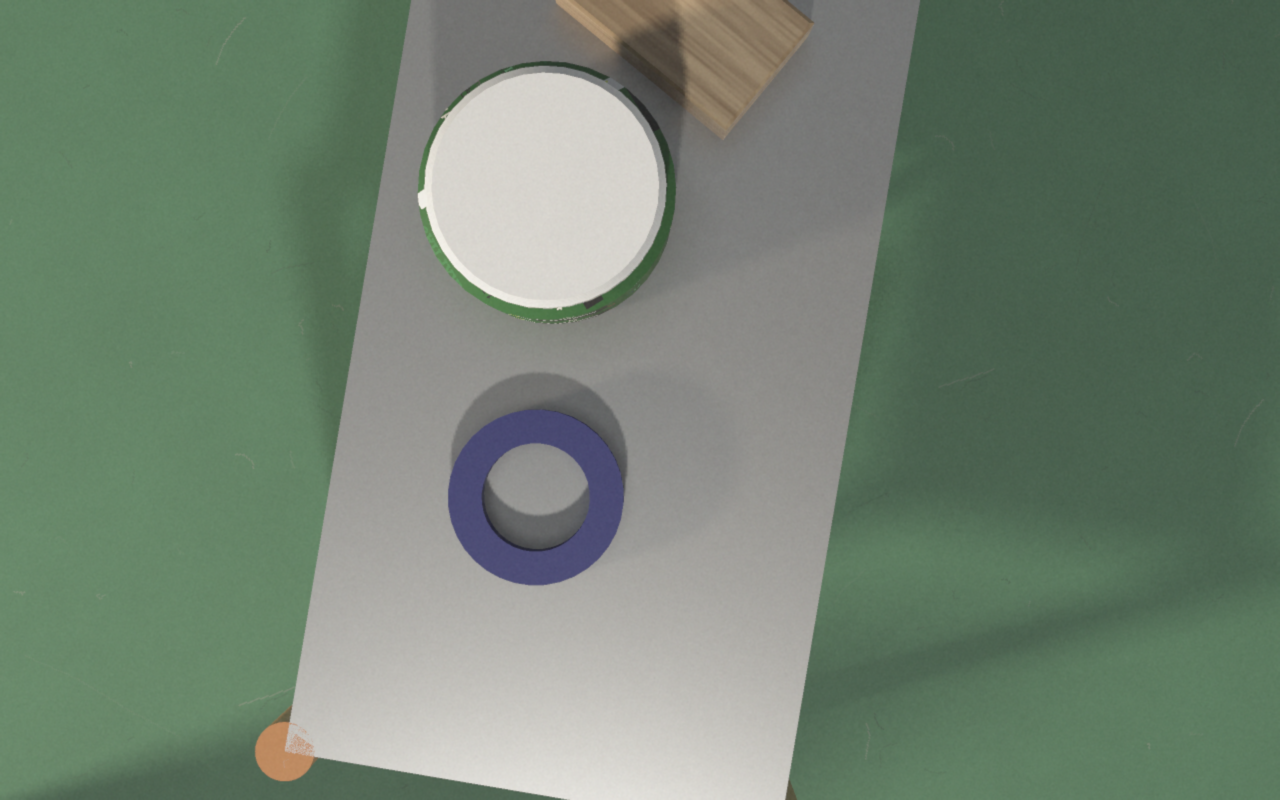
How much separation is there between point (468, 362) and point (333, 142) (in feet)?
1.448

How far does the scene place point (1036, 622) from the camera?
1590 mm

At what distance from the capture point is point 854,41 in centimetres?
116.3

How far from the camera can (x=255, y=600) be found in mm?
1590

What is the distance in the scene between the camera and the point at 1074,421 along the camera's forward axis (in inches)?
62.57

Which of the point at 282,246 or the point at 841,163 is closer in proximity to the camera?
the point at 841,163

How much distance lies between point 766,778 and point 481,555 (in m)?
0.110

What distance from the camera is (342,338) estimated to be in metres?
1.589

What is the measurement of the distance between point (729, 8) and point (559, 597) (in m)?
0.185

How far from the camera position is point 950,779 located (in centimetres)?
159.0

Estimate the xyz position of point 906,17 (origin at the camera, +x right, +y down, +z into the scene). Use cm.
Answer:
(8.0, -11.5, 116.3)

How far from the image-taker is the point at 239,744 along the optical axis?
5.216 feet

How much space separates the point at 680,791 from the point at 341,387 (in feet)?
1.516

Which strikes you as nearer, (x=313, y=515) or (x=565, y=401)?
(x=565, y=401)

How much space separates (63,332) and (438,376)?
1.511 ft

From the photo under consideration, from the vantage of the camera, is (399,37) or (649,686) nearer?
(649,686)

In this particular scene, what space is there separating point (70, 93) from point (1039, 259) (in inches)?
15.85

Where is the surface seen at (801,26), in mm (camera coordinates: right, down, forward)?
(47, -108, 1117)

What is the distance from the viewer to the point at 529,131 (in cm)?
105.1

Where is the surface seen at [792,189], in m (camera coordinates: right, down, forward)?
(0.046, -0.063, 1.164)

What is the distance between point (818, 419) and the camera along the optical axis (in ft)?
3.819
